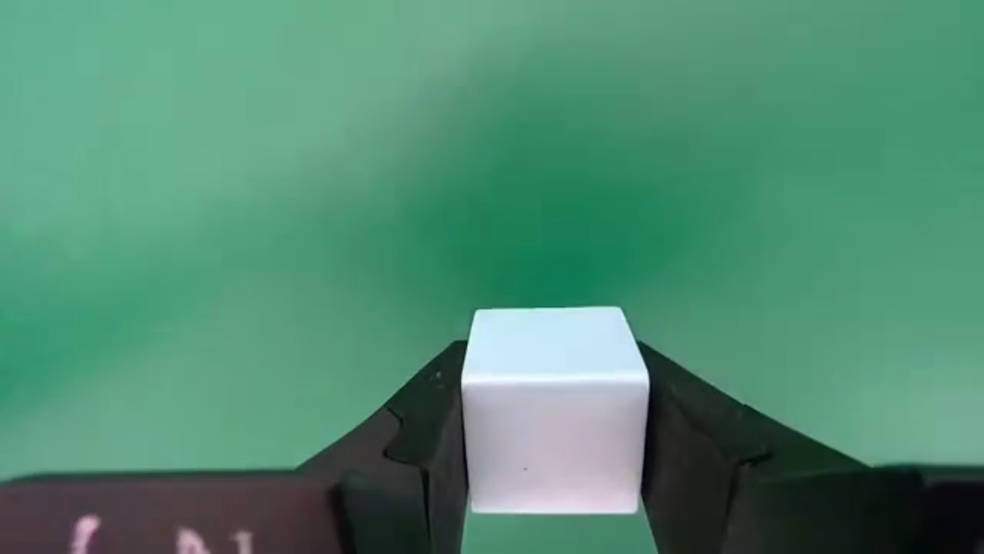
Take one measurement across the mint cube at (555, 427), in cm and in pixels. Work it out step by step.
Physical span: about 4.0 cm
Edges: (553, 309), (558, 515)
Span in the image = sqrt((558 - 553)^2 + (515 - 309)^2) = 206 px
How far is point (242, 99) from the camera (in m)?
0.12
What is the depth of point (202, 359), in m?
0.14
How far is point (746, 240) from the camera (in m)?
0.14
